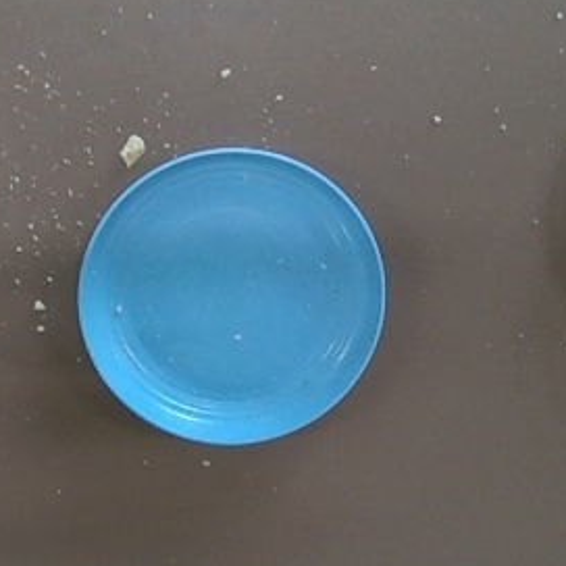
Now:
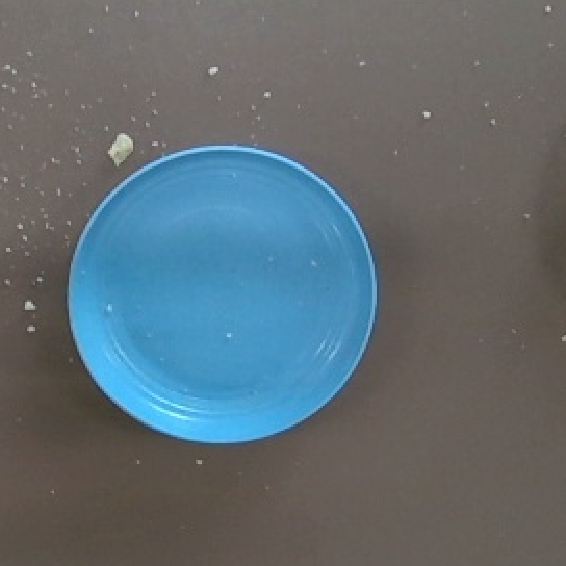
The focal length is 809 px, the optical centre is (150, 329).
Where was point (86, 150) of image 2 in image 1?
[98, 151]
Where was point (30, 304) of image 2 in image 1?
[40, 304]
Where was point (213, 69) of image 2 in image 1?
[225, 72]
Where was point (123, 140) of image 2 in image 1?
[135, 141]
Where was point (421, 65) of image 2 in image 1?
[432, 70]
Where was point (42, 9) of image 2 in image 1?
[56, 10]
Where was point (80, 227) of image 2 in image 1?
[90, 228]
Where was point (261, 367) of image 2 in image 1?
[269, 369]
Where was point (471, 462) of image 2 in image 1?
[477, 466]
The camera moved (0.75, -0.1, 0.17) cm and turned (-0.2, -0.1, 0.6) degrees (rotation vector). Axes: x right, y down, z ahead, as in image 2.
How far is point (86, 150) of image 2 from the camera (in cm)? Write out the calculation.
Same point in image 1: (98, 151)
Lens distortion: small
Corrected for the turn = (98, 151) rotated by (0.2, 0.1, -0.6) degrees = (98, 149)
Disparity in x = 98 − 86 = 12 px
Pixels from centre = 98 − 150 = -52 px
Depth = (focal length × move right − pixels from centre × move ahead) / disparity = (809 × 0.75 − (-52) × 0.17) / 12 = (606.75 − (-8.84)) / 12 = 615.59 / 12 = 51.3 cm
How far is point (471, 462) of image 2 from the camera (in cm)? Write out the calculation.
Same point in image 1: (477, 466)
Lens distortion: small
Corrected for the turn = (477, 466) rotated by (0.2, 0.1, -0.6) degrees = (480, 460)
Disparity in x = 480 − 471 = 9 px, too small to triangulate
Depth ≈ 57.4 cm
